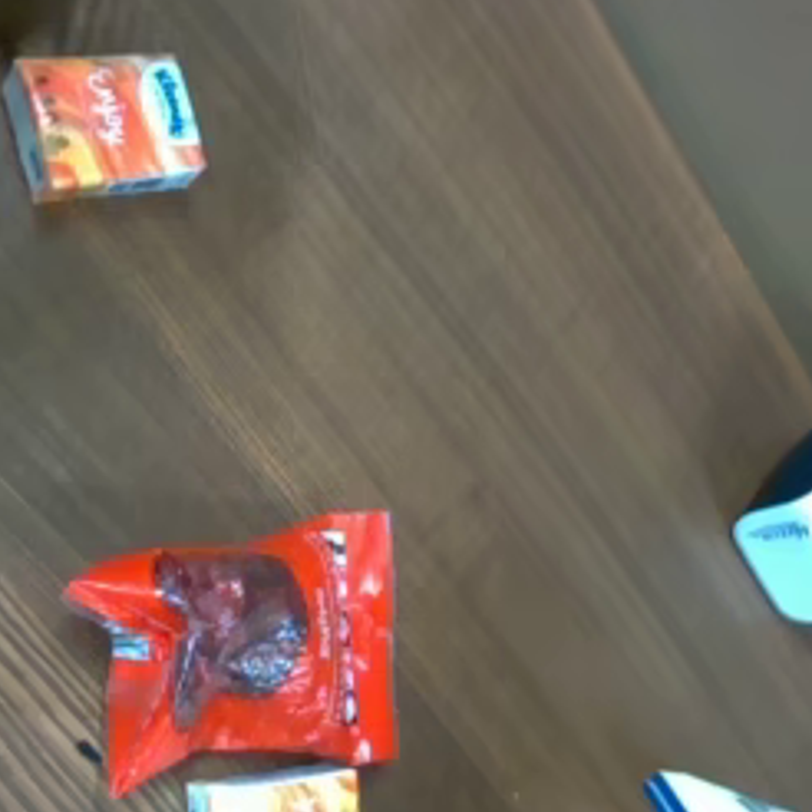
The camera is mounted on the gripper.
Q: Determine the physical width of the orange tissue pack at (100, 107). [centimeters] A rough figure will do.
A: 8 centimeters
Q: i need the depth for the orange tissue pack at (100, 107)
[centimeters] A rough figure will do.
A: 44 centimeters
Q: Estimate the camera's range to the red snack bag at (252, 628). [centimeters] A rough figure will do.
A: 43 centimeters
